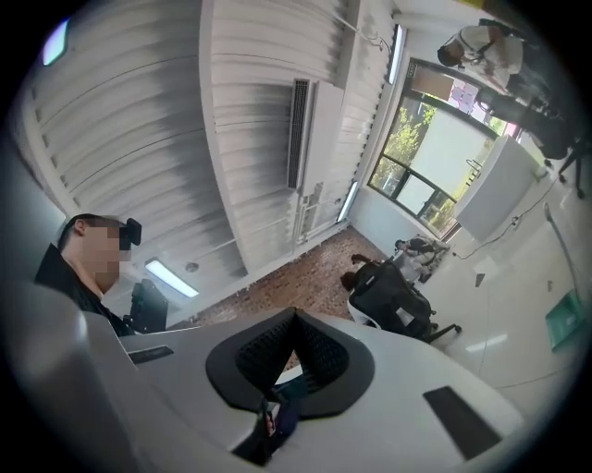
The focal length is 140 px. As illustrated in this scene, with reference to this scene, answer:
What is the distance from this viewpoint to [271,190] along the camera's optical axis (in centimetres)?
328.1

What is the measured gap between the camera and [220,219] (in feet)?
9.613

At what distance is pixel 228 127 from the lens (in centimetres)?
177.9

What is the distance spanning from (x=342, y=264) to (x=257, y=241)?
11.155 ft

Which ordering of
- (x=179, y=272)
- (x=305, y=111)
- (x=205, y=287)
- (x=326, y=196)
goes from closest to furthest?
1. (x=305, y=111)
2. (x=179, y=272)
3. (x=205, y=287)
4. (x=326, y=196)

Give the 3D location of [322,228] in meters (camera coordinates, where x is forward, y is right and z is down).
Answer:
(5.984, 1.253, -0.305)

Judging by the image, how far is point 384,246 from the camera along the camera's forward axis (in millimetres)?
5709

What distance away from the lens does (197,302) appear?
3800 millimetres

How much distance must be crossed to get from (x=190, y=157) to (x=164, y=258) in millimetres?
2321

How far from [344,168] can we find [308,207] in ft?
6.653

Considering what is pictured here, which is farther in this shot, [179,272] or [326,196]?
[326,196]

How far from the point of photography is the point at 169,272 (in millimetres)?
2130

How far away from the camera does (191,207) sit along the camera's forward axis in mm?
2321

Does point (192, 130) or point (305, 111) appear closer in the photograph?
point (192, 130)

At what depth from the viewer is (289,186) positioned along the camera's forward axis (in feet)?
10.125

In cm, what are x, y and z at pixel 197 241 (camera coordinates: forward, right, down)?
(288.0, -223.7, 13.8)

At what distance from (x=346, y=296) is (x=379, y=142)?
5.767 meters

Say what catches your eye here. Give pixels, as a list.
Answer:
- green dustpan [563,321]
